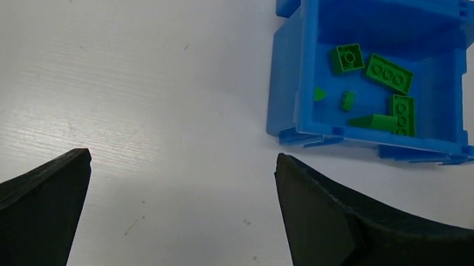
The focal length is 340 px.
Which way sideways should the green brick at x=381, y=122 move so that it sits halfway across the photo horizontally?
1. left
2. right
1. left
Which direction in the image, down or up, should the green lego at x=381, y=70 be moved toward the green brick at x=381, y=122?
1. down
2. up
1. down
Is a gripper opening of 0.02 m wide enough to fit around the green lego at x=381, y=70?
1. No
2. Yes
1. No
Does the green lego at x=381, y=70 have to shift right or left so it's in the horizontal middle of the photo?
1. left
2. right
1. left
